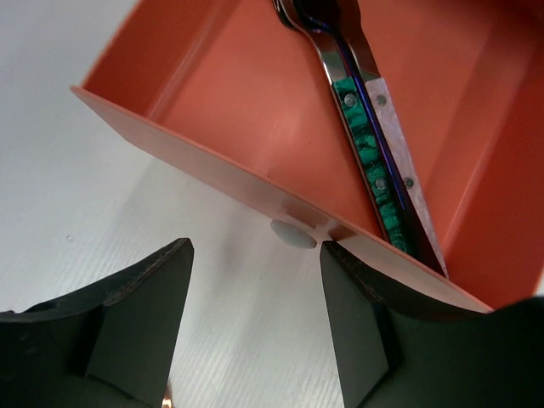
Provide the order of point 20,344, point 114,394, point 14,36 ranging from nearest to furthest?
point 20,344
point 114,394
point 14,36

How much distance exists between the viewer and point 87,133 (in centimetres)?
22.7

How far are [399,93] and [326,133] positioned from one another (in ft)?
0.168

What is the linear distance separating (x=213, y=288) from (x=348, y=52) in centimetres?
16.7

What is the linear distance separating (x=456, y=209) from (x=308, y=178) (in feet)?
0.288

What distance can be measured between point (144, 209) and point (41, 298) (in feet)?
0.271

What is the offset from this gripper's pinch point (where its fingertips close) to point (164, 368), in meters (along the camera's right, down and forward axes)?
(-0.030, 0.038, -0.036)

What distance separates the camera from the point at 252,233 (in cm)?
23.6

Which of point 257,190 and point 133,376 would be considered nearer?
point 133,376

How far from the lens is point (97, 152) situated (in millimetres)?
226

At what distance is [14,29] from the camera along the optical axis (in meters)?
0.230

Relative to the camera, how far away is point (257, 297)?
22.9 cm

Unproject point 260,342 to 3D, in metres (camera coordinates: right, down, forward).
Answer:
(-0.005, 0.090, 0.224)

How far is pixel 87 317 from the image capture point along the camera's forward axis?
0.217ft

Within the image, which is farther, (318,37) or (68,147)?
(68,147)

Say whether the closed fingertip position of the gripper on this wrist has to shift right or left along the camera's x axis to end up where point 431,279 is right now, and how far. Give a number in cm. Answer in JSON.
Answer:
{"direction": "right", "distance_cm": 6.9}

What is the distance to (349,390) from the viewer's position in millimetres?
100

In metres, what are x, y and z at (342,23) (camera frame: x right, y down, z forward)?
(0.041, -0.101, 0.180)

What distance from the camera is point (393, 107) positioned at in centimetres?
17.6

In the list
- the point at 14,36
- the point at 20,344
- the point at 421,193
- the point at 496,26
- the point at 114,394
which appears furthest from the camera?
the point at 14,36

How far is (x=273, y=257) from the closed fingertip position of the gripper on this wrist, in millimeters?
88

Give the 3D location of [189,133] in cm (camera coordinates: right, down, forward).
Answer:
(-4.2, -4.0, 17.5)

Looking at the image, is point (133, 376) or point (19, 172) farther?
point (19, 172)

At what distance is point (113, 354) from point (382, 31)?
8.19 inches

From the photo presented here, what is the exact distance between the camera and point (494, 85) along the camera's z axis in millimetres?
196

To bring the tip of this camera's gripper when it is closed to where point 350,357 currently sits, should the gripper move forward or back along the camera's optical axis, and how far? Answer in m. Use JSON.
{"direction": "back", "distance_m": 0.050}

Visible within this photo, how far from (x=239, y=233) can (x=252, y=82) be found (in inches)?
4.00
